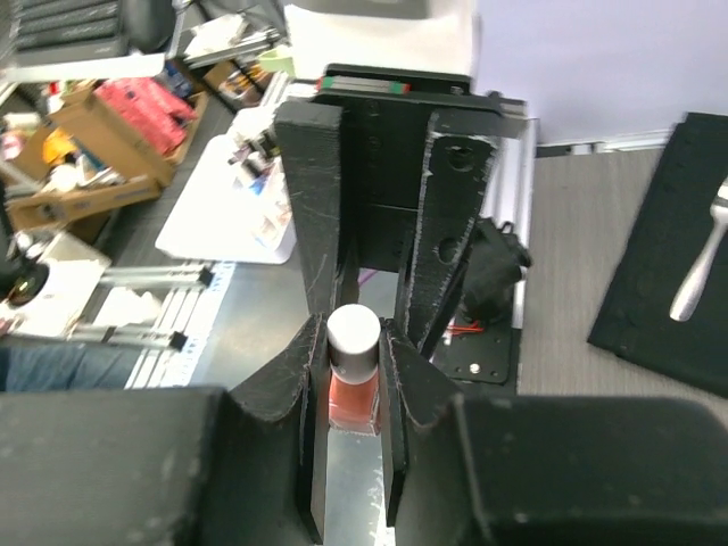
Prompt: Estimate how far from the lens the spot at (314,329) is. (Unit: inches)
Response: 5.0

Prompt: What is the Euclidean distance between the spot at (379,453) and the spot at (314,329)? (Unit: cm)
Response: 42.2

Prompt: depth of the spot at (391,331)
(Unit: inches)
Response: 4.9

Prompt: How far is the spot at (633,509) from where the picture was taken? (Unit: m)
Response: 0.029

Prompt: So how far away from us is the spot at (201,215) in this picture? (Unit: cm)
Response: 80.4

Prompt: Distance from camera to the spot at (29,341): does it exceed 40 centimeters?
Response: yes

